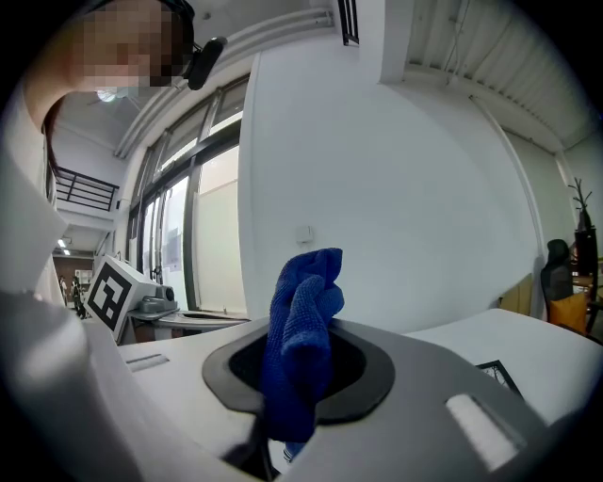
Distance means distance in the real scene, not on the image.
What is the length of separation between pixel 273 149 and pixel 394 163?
0.717 meters

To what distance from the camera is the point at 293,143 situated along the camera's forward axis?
771 mm

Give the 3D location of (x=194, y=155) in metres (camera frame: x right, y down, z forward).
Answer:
(-1.357, -1.121, 1.377)

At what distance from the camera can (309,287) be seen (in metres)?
0.088

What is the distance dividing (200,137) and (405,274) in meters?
2.603

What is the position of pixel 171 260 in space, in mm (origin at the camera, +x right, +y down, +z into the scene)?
(-1642, 203, 1411)

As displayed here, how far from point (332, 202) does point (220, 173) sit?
1.373m

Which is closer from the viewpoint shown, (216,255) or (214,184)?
(216,255)

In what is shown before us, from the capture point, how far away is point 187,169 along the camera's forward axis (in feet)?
4.815

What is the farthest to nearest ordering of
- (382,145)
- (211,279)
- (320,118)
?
(211,279) → (320,118) → (382,145)

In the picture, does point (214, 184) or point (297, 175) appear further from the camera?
point (214, 184)

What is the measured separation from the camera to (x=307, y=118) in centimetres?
77.3

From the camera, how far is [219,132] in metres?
1.300

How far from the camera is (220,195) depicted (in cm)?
131.6

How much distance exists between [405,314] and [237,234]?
1.304m

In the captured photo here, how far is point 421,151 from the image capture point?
1.939 feet

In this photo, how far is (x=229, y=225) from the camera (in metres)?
1.233

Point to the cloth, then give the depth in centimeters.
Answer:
(303, 312), 7.2 centimeters
